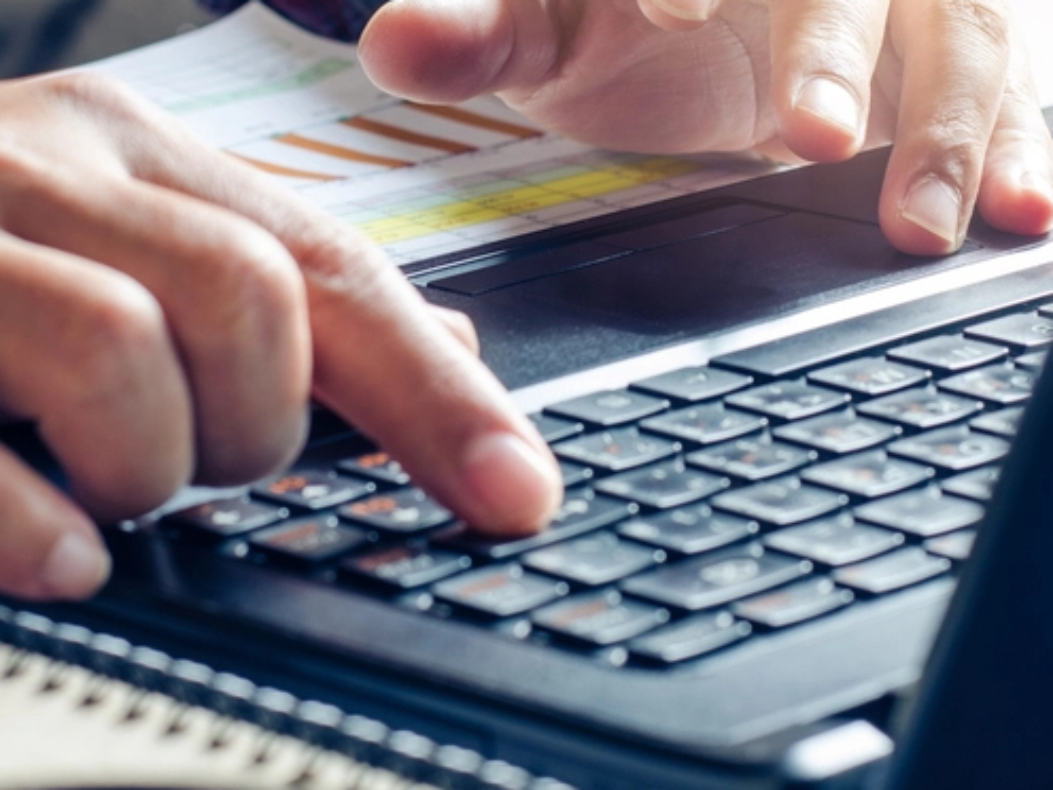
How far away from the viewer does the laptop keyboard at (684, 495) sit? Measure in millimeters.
approximately 439 mm
